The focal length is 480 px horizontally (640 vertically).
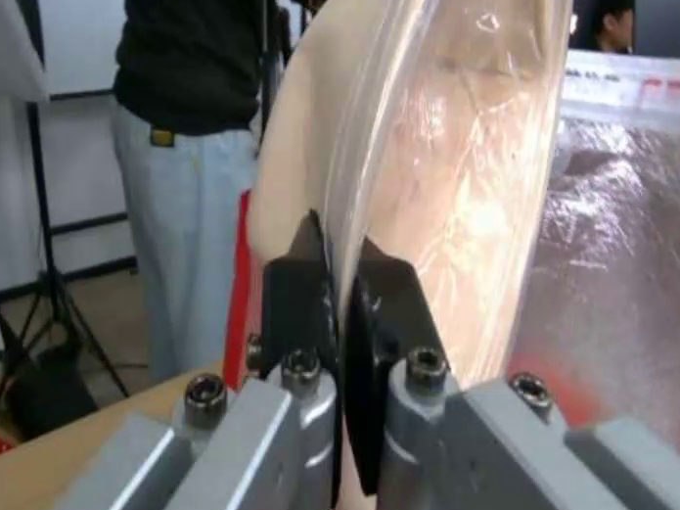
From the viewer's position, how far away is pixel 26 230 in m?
2.235

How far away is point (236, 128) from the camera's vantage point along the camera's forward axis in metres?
0.930

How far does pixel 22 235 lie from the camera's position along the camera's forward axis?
2.230 meters

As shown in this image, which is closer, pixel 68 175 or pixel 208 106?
pixel 208 106

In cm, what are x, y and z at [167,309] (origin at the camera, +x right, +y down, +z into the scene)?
(-37.8, 9.0, 101.1)

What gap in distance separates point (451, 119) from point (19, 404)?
1.857 meters

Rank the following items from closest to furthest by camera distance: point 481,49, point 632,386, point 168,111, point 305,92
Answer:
point 305,92 → point 481,49 → point 632,386 → point 168,111

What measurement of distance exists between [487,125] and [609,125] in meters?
0.134

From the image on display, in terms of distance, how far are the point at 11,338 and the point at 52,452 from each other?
1748mm

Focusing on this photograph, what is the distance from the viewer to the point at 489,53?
0.671ft

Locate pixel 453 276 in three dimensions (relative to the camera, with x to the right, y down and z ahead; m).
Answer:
(0.047, 0.007, 0.206)

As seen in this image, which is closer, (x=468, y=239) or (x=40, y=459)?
(x=468, y=239)

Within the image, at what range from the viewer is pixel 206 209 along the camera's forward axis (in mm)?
931

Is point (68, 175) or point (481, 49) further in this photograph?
point (68, 175)

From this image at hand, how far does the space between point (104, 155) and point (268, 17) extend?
1.665 metres

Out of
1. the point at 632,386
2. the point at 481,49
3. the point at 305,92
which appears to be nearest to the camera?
the point at 305,92

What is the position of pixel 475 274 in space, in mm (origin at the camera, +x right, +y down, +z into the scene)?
(56, 6, 209)

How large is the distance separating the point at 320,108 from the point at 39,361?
209.1cm

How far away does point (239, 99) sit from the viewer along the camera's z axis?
911 mm

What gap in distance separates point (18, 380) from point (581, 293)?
1925mm

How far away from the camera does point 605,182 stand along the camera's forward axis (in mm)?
302

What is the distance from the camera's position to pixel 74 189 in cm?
223.7

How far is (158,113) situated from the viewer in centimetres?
86.9
